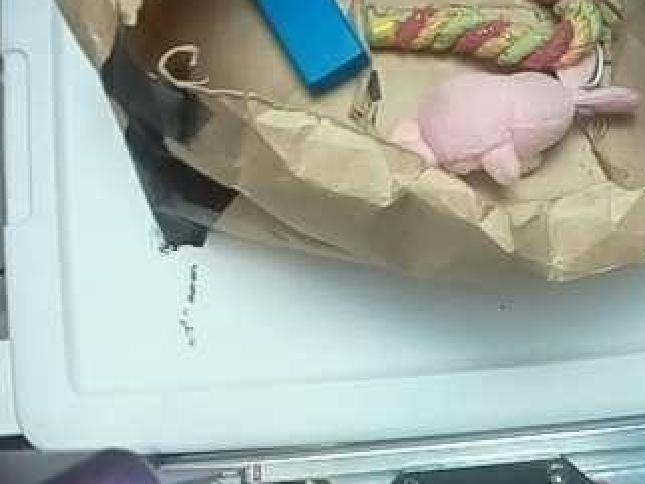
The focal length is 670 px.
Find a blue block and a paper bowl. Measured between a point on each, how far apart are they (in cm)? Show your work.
Blue block: pixel (308, 17), depth ≈ 28.8 cm
Paper bowl: pixel (394, 197), depth ≈ 19.2 cm
Gap across the image ≈ 9.6 cm
Depth gap = 28.8 − 19.2 = 9.6 cm
Total distance = √(gap across the image² + depth gap²) = √(9.6² + 9.6²) = 13.6 cm
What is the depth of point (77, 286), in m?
0.295
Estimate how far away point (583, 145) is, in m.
0.294
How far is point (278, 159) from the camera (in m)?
0.194
